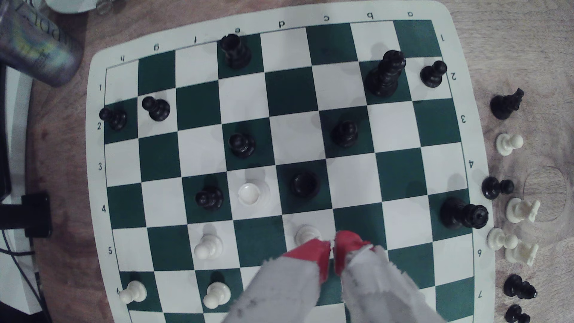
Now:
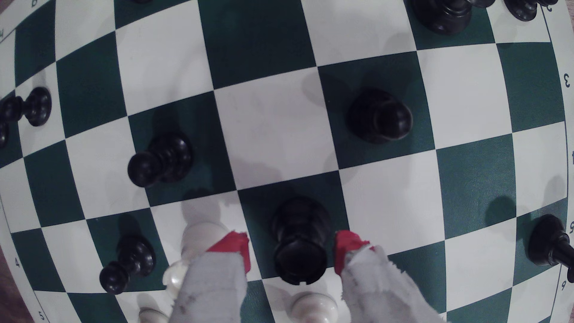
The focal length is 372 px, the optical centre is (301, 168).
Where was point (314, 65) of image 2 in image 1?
[317, 109]
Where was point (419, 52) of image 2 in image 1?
[368, 106]
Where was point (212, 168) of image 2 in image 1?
[264, 154]
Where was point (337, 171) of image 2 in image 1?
[325, 159]
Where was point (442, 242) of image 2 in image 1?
[380, 203]
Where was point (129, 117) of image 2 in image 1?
[222, 124]
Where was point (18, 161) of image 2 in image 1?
[132, 140]
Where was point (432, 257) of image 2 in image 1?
[375, 211]
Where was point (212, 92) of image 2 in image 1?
[268, 118]
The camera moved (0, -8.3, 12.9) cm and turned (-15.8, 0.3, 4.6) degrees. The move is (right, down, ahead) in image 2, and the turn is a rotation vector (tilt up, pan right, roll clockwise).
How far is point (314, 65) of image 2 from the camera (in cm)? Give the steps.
Same point in image 1: (317, 109)
Lens distortion: small
Without the rotation = (317, 109) rotated by (15.8, -0.3, -4.6) degrees = (307, -5)
Parallax in y = -5 - 65 = -70 px
Pixels from centre = -5 - 168 = -173 px
Depth = (focal length × move down - pixels from centre × move ahead) / parallax = (372 × (-8.3) - (-173) × 12.9) / (-70) = (-3087.6 - (-2231.7)) / (-70) = -855.9 / (-70) = 12.2 cm
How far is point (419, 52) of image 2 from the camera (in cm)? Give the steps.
Same point in image 1: (368, 106)
Lens distortion: too large to triangulate
Depth by eye ≈ 12.2 cm
